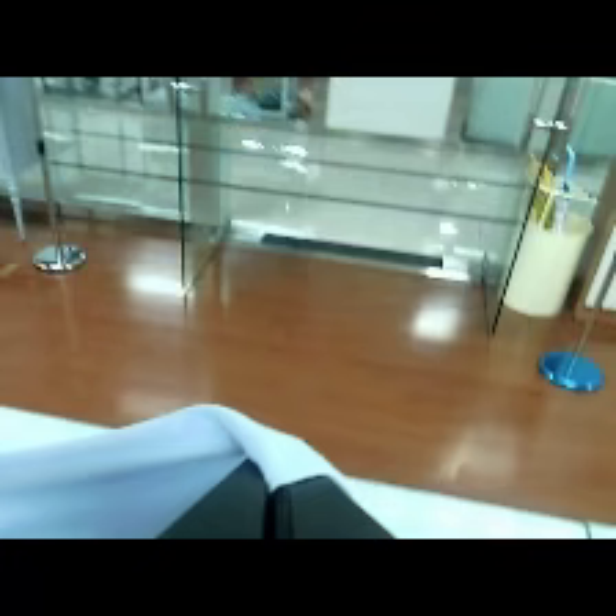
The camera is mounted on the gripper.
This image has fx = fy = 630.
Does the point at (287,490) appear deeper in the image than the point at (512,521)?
No
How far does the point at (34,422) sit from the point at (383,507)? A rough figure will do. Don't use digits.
Twenty-two inches
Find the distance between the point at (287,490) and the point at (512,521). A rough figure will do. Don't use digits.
Thirty-three inches
